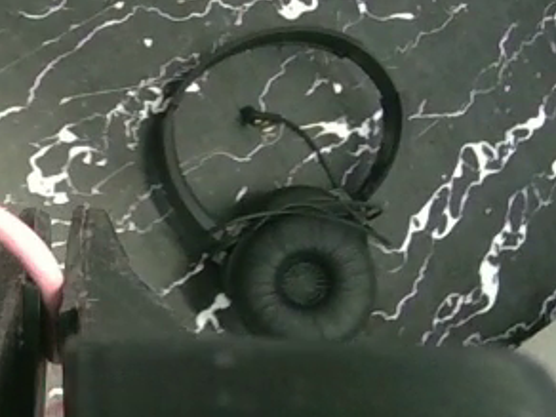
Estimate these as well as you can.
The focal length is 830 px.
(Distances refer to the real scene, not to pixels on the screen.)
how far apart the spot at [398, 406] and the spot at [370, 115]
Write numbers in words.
twenty inches

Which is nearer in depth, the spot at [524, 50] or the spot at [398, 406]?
the spot at [398, 406]

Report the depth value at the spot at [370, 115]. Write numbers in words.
twenty-one inches

